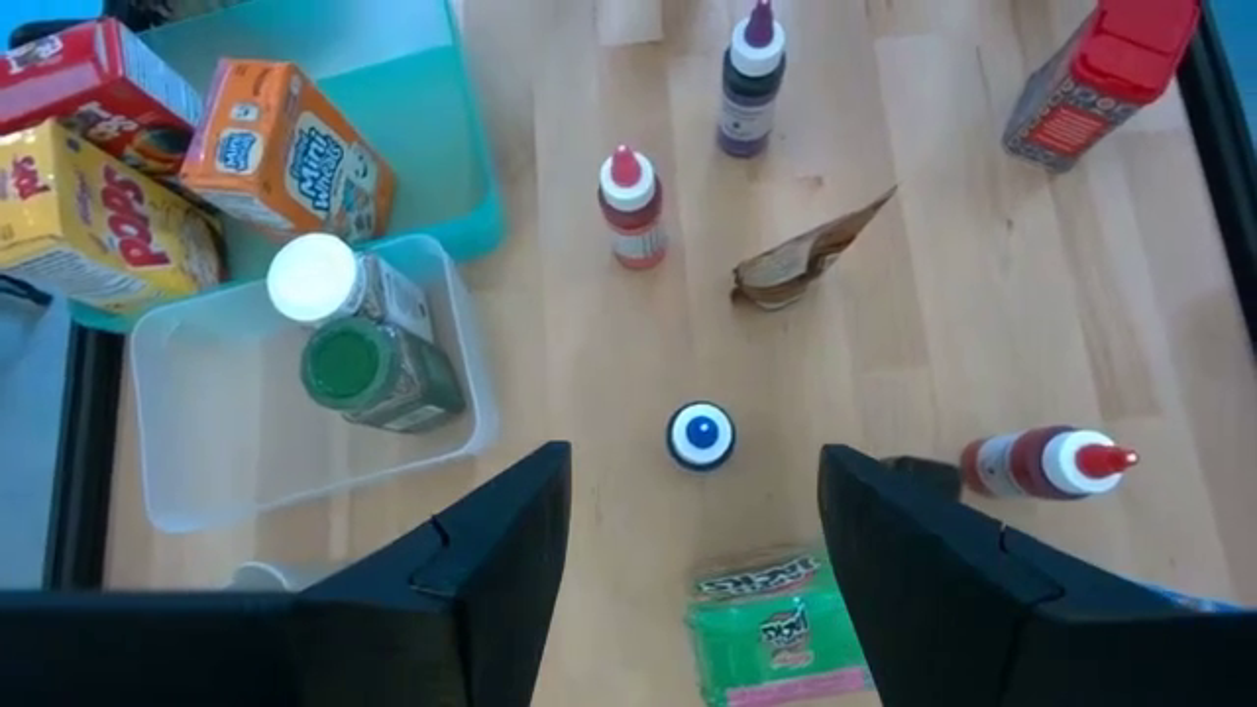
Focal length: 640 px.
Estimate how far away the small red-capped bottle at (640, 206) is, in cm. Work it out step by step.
True size ≈ 3.1 cm
Opposite edges: (602, 209), (661, 205)
Apparent size = √((661 − 602)² + (209 − 205)²) = 59 px
Distance from the camera = focal length × true size ÷ apparent size = 640 × 3.1 ÷ 59 = 33.6 cm
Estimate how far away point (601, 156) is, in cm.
42.9
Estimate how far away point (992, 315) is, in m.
0.39
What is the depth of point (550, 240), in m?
0.42
